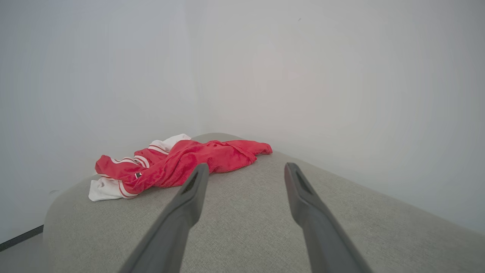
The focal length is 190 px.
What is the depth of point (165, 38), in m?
0.81
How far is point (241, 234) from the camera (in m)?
0.28
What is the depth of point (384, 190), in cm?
49.4
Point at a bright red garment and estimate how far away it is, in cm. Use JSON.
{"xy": [160, 170], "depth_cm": 37.4}
